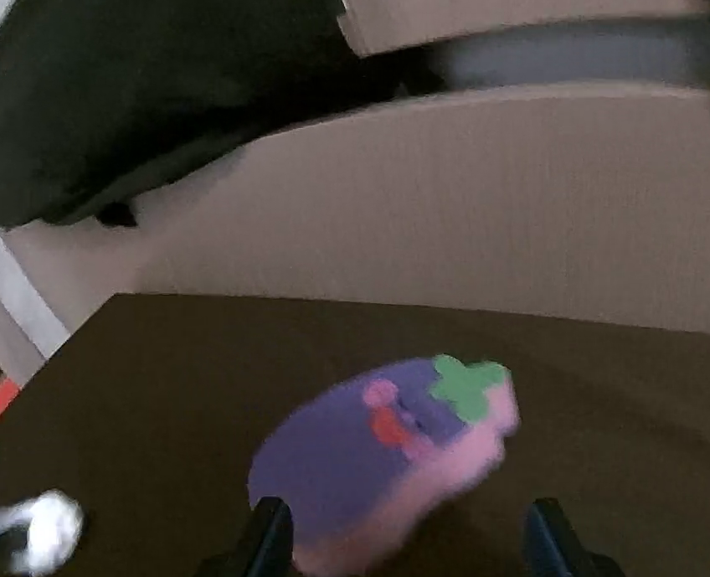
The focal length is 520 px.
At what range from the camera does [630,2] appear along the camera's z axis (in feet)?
0.474

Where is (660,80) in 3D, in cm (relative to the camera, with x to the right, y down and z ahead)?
(11.1, -8.5, 16.0)

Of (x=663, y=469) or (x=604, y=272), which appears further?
(x=604, y=272)

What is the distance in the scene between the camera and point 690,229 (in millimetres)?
183

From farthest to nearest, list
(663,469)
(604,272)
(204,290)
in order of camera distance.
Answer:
(204,290)
(604,272)
(663,469)

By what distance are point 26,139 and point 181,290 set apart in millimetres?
211

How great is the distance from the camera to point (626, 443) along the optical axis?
0.174m

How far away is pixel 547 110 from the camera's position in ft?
0.625

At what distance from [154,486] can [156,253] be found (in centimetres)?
24.8

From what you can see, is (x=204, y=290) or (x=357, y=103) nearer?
(x=357, y=103)

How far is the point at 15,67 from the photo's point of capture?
34.2 centimetres

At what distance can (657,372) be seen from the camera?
195 millimetres

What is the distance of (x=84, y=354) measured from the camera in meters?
0.420

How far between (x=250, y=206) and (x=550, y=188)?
0.193 m

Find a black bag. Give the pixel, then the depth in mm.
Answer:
(142, 85), 274 mm

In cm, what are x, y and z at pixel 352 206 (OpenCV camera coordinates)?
(-0.2, -4.6, 28.5)

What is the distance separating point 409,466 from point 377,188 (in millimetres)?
150

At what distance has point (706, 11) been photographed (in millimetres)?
129
